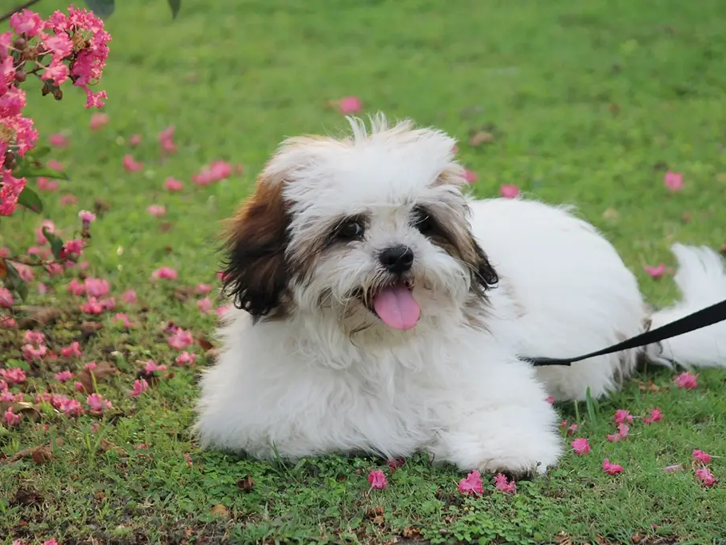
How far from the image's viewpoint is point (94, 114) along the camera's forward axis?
8.71m

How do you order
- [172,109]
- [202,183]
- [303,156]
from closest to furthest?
[303,156] < [202,183] < [172,109]

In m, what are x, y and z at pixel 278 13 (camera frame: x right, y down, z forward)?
(-0.99, -3.01, 11.94)

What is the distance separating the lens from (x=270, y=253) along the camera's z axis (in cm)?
340

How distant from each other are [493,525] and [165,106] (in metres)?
6.51

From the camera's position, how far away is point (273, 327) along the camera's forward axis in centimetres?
358

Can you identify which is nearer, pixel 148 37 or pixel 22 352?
pixel 22 352

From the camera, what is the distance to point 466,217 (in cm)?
358

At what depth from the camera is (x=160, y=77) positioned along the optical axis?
9.84 meters

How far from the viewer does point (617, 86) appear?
30.4 feet

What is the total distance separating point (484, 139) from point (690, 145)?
1.60m

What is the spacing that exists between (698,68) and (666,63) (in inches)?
12.0

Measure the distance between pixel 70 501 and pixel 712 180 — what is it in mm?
5311

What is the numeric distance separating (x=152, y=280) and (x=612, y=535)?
315cm

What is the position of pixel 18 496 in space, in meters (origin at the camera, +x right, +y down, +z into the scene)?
(-1.15, 0.75, 3.44)

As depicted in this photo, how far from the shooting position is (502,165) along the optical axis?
7425mm

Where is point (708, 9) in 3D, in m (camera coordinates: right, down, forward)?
(3.78, -2.87, 11.14)

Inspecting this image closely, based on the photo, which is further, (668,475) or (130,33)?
(130,33)

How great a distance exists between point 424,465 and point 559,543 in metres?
0.62

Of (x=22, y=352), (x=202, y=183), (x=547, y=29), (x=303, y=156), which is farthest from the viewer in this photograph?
(x=547, y=29)

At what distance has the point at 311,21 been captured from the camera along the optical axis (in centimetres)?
1162

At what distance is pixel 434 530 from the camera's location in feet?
10.4

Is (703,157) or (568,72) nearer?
(703,157)
